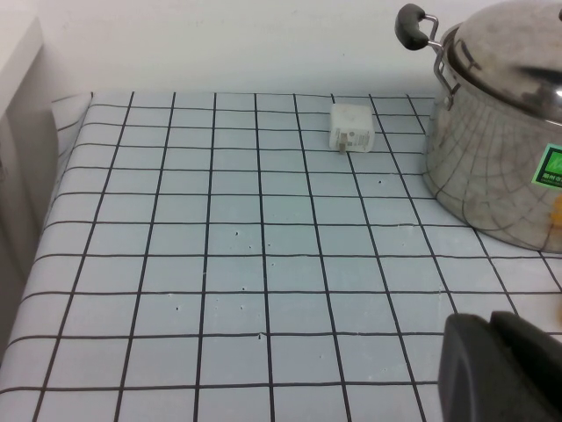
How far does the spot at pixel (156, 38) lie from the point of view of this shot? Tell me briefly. About 639 mm.
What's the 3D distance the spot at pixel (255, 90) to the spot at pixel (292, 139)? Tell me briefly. Close to 126 mm.
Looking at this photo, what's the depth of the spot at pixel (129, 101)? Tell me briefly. It's about 658 mm away.
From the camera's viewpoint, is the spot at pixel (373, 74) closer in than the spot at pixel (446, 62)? Nope
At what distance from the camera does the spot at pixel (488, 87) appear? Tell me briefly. Somewhere near 422 mm.
